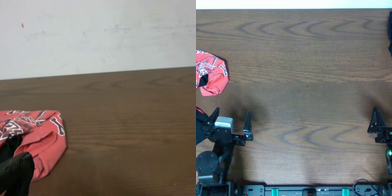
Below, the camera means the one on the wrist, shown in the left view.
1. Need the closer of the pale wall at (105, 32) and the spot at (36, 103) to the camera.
spot at (36, 103)
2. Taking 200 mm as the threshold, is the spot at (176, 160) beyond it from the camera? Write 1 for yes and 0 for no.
1
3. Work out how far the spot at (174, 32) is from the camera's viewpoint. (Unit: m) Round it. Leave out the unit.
0.55
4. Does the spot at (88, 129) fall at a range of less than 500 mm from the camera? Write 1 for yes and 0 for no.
1
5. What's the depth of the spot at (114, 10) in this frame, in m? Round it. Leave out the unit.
0.52
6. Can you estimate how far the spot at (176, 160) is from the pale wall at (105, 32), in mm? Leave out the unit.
426
